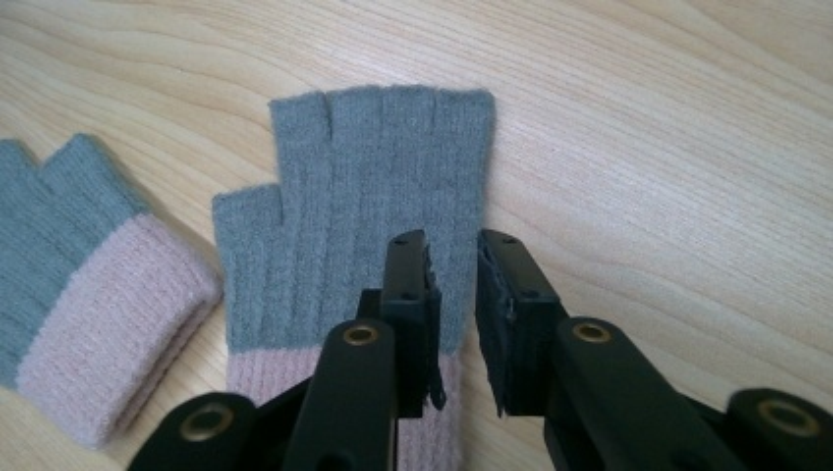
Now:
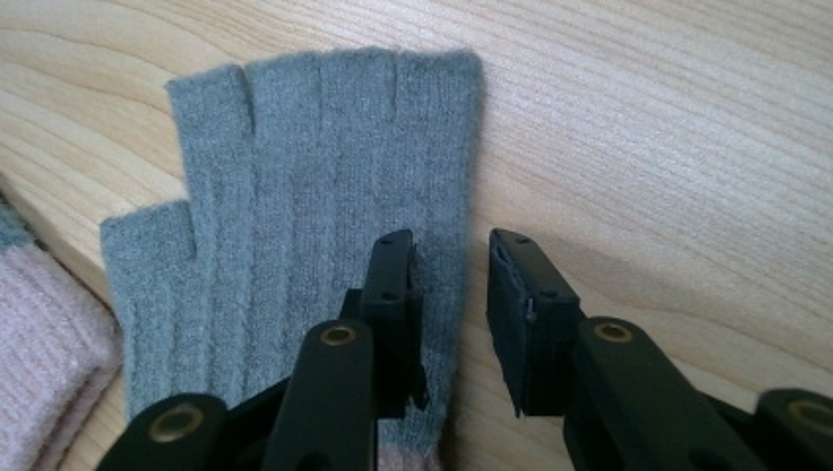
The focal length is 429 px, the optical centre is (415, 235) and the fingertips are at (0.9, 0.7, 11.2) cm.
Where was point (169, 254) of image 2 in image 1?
[264, 220]
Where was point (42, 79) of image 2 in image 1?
[162, 98]
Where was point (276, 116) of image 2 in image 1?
[348, 127]
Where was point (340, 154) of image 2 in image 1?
[394, 154]
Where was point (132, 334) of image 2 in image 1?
[234, 276]
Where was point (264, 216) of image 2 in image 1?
[338, 194]
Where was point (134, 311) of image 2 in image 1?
[235, 260]
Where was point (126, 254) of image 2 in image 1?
[232, 219]
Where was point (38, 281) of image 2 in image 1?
[161, 238]
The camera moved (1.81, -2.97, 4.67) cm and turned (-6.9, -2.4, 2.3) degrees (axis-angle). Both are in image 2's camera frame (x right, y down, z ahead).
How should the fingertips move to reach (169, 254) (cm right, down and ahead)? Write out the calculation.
In image 1: (264, 220)
Lens distortion: small
With the camera's turn undone = (264, 220) rotated by (6.9, 2.4, -2.3) degrees = (281, 174)
Parallax in x = 281 - 169 = 112 px
Pixels from centre = 281 - 415 = -134 px
Depth = (focal length * move right - pixels from centre * move ahead) / parallax = (429 * 1.81 - (-134) * 4.67) / 112 = (776.49 - (-625.78)) / 112 = 1402.27 / 112 = 12.5 cm
Right of the camera = (x - centre x) * depth / focal length = (169 - 415) * 12.5 / 429 = -7.2 cm
Down from the camera = (y - centre y) * depth / focal length = (254 - 235) * 12.5 / 429 = 0.6 cm
From the fingertips = (right, down, depth) - fingertips = (-7.2, 0.6, 12.5) - (0.9, 0.7, 11.2) = (-8.1, -0.1, 1.3) cm
If I closed now, would that point be between the fingertips? no
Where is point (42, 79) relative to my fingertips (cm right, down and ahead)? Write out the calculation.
In image 1: (162, 98)
Lens distortion: small
With the camera's turn undone = (162, 98) rotated by (6.9, 2.4, -2.3) degrees = (169, 53)
Parallax in x = 169 - 42 = 127 px
Pixels from centre = 169 - 415 = -246 px
Depth = (focal length * move right - pixels from centre * move ahead) / parallax = (429 * 1.81 - (-246) * 4.67) / 127 = (776.49 - (-1148.82)) / 127 = 1925.31 / 127 = 15.2 cm
Right of the camera ≈ -13.4 cm
Down from the camera ≈ -5.6 cm
From the fingertips = (right, down, depth) - fingertips = (-13.4, -5.6, 15.2) - (0.9, 0.7, 11.2) = (-14.3, -6.3, 4.0) cm
If I closed now, would that point be between the fingertips? no
